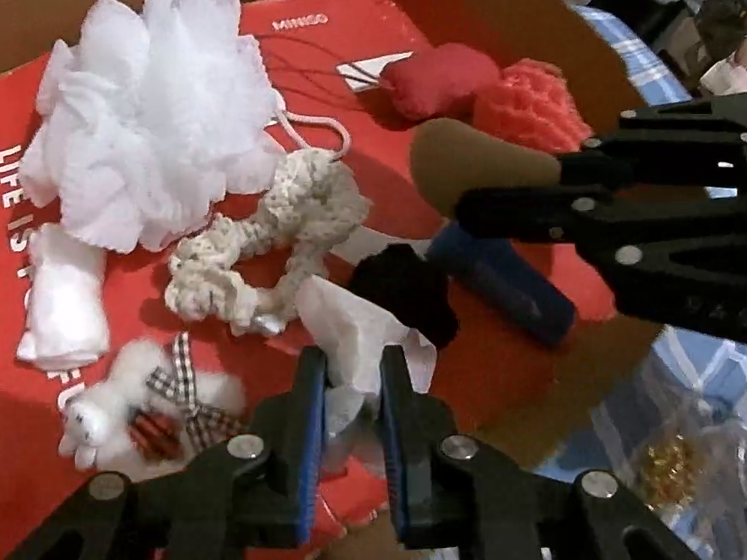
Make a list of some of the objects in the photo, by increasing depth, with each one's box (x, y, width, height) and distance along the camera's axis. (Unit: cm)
1. white teddy bear: [58, 339, 188, 142], 11.5 cm
2. cream scrunchie: [165, 147, 205, 188], 15.2 cm
3. blue cylinder: [427, 223, 150, 123], 18.6 cm
4. red scrunchie: [472, 59, 120, 95], 19.1 cm
5. red pouch: [379, 43, 121, 78], 21.5 cm

